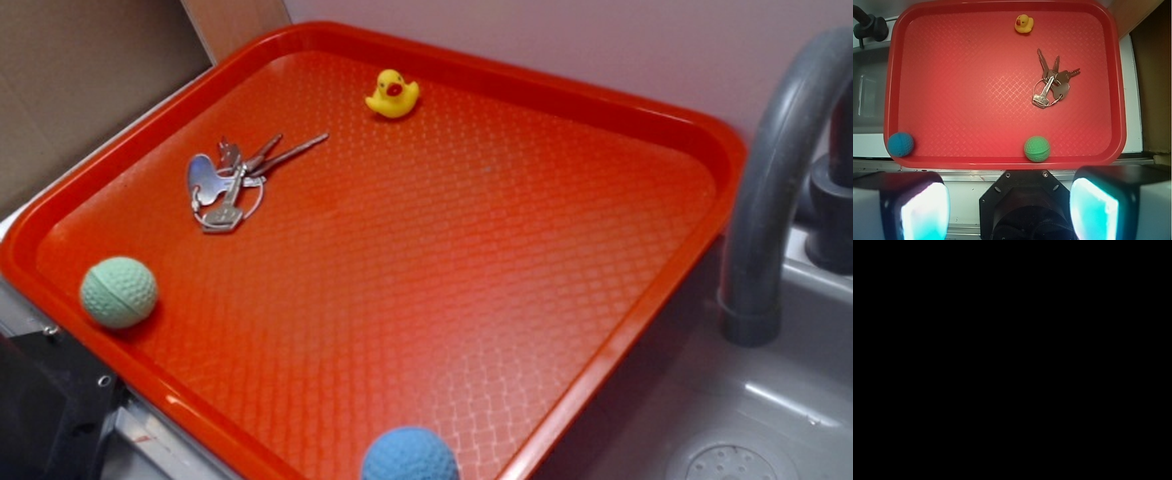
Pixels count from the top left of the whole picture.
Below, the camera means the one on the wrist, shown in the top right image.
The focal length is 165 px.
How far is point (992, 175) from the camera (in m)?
0.29
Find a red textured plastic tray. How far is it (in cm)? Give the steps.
Location: (1002, 161)
Endpoints: (887, 85), (1122, 85)
Size in the image = 1122 - 887 = 235 px
True size: about 41.5 cm
Depth = focal length * true size / size in the image = 165 * 41.5 / 235 = 29.1 cm
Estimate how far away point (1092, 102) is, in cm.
28.6
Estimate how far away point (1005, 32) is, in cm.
29.9
